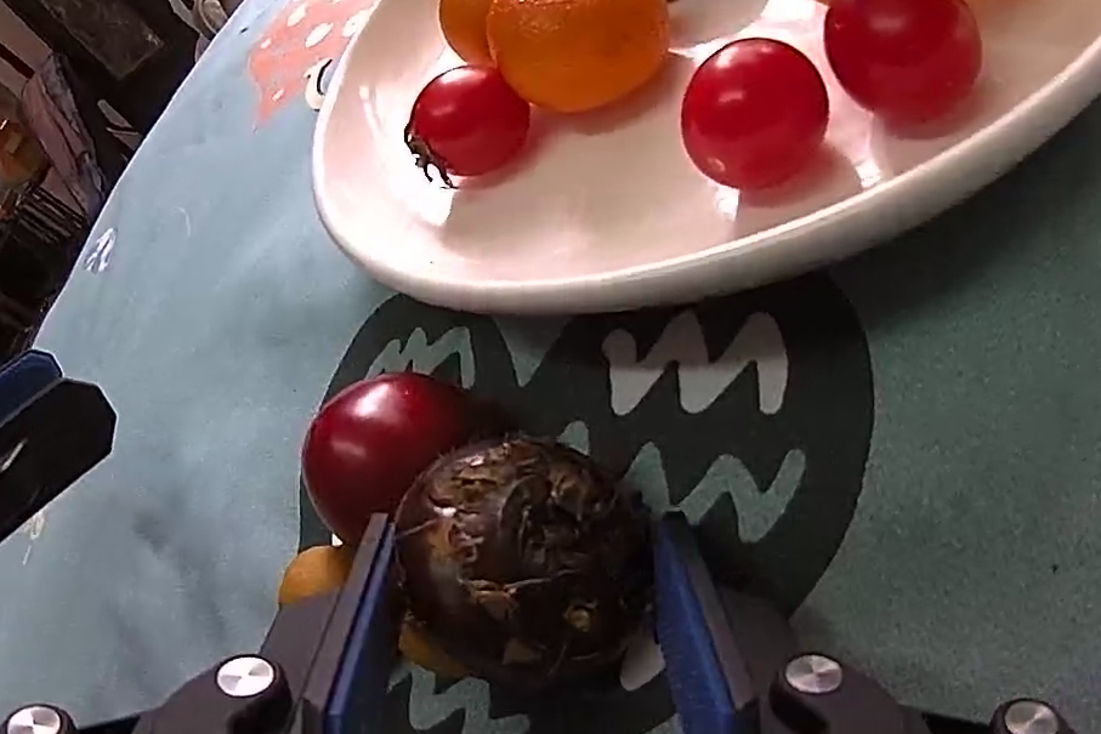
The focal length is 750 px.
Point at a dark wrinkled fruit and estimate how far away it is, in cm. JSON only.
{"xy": [525, 575], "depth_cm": 10.9}
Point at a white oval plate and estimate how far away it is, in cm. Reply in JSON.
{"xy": [605, 235], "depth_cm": 16.2}
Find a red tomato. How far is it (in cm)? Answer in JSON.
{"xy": [379, 448], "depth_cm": 13.6}
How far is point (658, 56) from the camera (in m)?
0.167
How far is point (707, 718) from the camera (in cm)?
7.7
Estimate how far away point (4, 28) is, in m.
1.532
